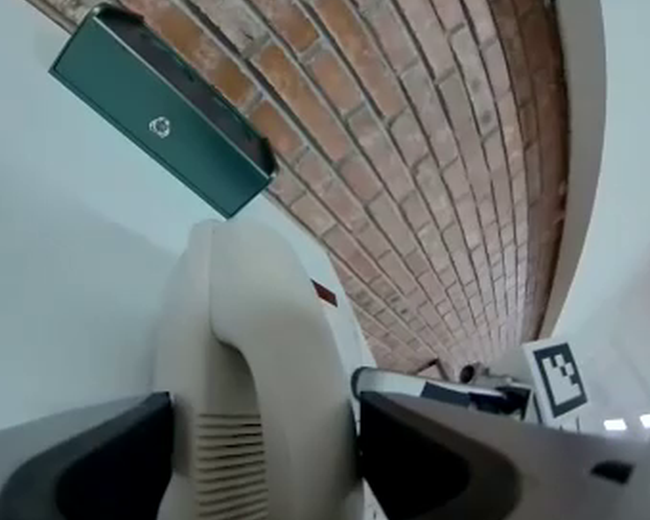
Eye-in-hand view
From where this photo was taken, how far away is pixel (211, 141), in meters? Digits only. 0.257
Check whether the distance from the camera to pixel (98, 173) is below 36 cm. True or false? True.
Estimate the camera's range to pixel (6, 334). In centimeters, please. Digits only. 7.9
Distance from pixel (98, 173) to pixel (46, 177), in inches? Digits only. 1.8
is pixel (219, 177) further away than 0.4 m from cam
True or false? False.
